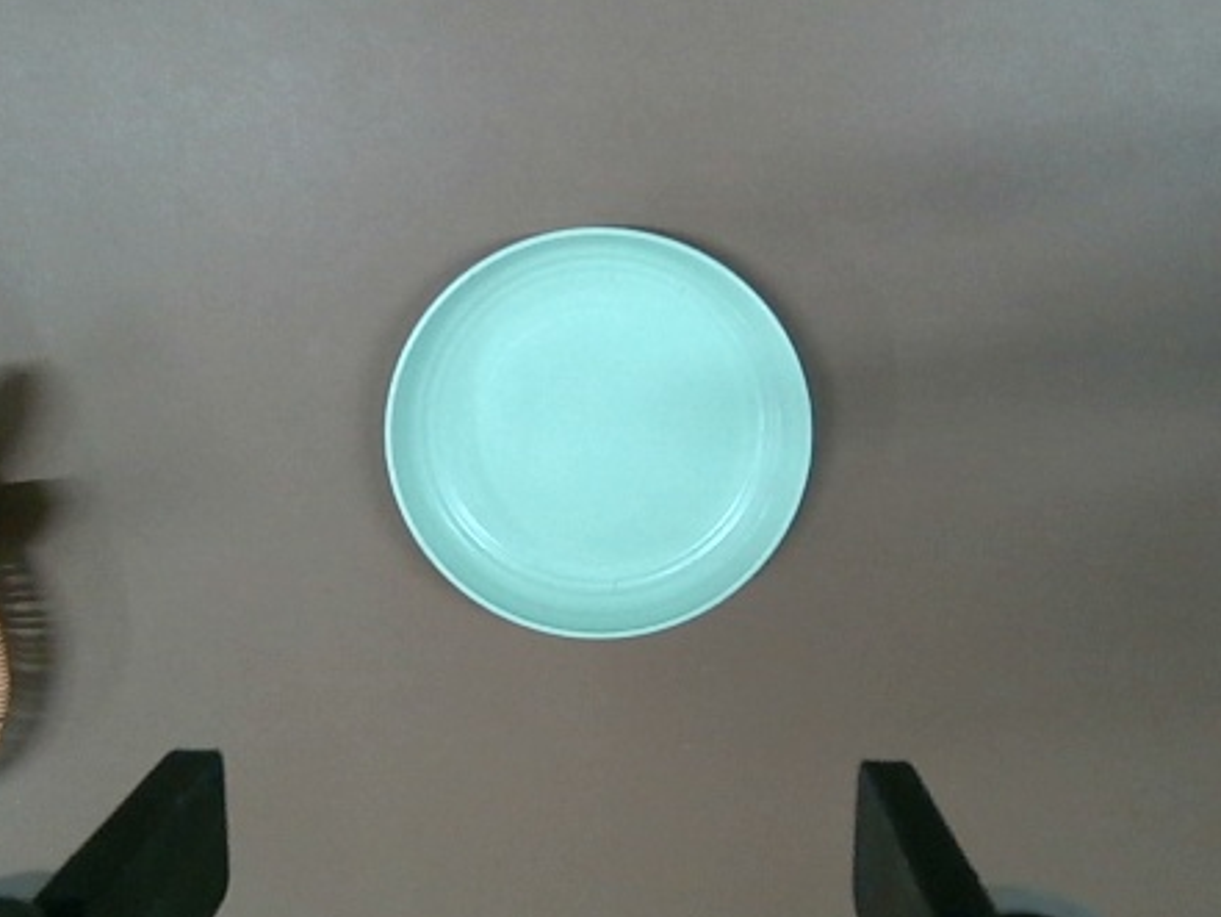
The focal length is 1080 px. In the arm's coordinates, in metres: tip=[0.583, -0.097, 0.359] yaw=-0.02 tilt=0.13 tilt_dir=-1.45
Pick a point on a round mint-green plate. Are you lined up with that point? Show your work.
Round mint-green plate: at (596, 411)
Going straight down, the gripper lands at: (574, 387)
Error right in the image: about 0.010 m
Error up in the image: about -0.012 m
Image right, in the arm's axes = (cos(yaw), sin(yaw)) = (cos(-0.02), sin(-0.02)) = (1.000, -0.020)
Image up, in the arm's axes = (-sin(yaw), cos(yaw)) = (0.020, 1.000)
Move = error right * image right + error up * image up = 0.010 * (1.000, -0.020) + (-0.012) * (0.020, 1.000) = (0.010, -0.012) m
Goal = tip + move = (0.583, -0.097) + (0.010, -0.012) = (0.593, -0.109) m
Length of the move = sqrt(0.010^2 + (-0.012)^2) = 0.016 m
Lined up (within 0.02 m)? 0.016 < 0.02, so yes
